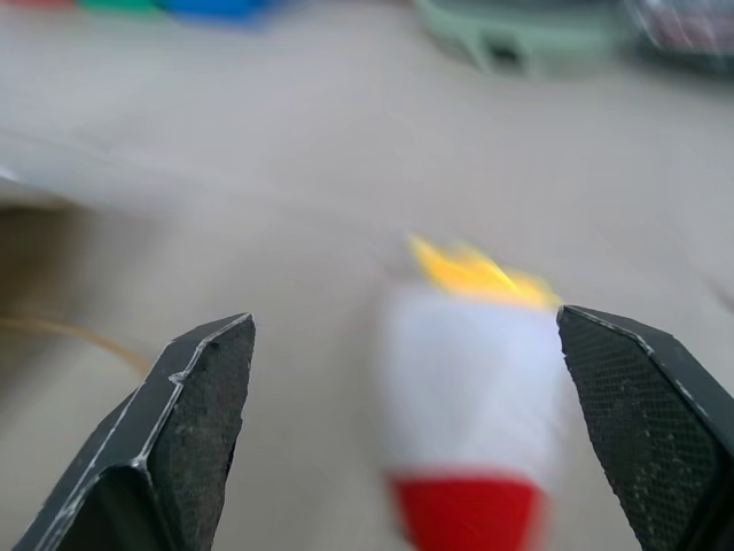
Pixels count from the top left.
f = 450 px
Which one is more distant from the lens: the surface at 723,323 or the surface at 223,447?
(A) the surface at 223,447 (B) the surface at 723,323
(B)
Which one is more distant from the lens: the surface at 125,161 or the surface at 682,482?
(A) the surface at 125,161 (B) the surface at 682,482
(A)
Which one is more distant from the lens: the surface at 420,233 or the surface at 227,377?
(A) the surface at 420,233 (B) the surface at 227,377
(A)
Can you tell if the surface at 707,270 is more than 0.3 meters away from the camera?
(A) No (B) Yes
(A)
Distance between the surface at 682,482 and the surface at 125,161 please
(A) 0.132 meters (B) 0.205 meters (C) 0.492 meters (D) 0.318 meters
(D)
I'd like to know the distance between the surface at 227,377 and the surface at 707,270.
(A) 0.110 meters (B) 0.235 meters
(B)
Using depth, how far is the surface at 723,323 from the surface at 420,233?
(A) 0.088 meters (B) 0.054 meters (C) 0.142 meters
(C)
